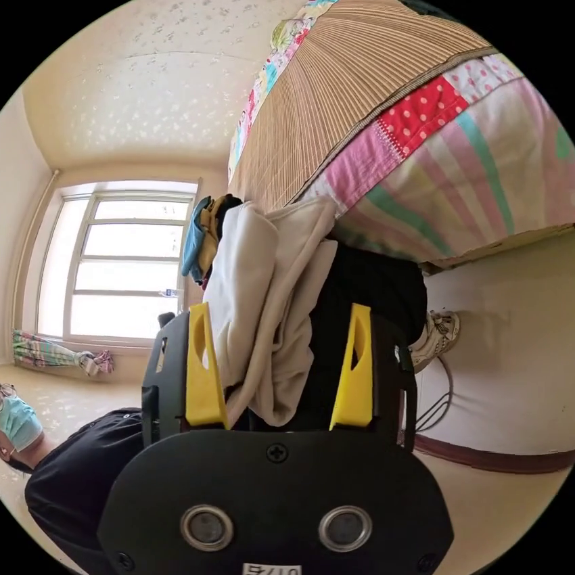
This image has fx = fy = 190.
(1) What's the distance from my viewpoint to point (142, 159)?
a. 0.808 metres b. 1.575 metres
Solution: b
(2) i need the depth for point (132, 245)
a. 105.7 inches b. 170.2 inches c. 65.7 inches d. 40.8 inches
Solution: c
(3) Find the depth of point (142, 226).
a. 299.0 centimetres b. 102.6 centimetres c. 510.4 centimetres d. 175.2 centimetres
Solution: d
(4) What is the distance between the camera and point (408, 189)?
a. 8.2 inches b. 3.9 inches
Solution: a
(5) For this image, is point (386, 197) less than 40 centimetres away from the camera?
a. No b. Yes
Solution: b
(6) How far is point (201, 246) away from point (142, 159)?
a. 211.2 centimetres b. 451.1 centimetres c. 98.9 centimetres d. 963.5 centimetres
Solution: a
